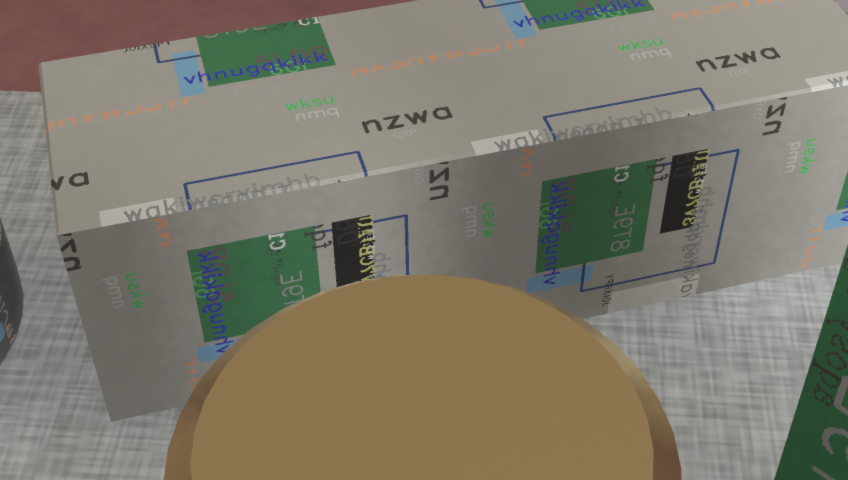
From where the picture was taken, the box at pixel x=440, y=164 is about 29.1 centimetres away.
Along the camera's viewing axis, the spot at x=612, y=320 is 34.4 centimetres out.
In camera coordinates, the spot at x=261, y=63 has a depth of 31.6 centimetres.
